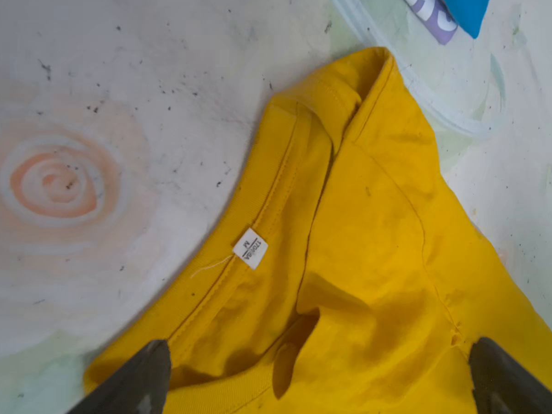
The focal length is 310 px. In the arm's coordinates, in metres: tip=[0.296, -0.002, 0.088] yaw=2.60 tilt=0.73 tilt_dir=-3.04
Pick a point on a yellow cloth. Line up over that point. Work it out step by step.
Yellow cloth: at (321, 346)
Going straight down, the gripper lands at: (229, 283)
Offset right in the image ≈ 0.042 m
Offset up in the image ≈ -0.035 m
Image right, in the arm's axes = (cos(yaw), sin(yaw)) = (cos(2.60), sin(2.60)) = (-0.857, 0.516)
Image up, in the arm's axes = (-sin(yaw), cos(yaw)) = (-0.516, -0.857)
Move = offset right × image right + offset up × image up = 0.042 × (-0.857, 0.516) + (-0.035) × (-0.516, -0.857) = (-0.018, 0.052) m
Goal = tip + move = (0.296, -0.002) + (-0.018, 0.052) = (0.278, 0.050) m
Distance to move = √((-0.018)² + 0.052²) = 0.055 m
Lined up to begin with (within 0.02 m)? 0.055 ≥ 0.02, so no
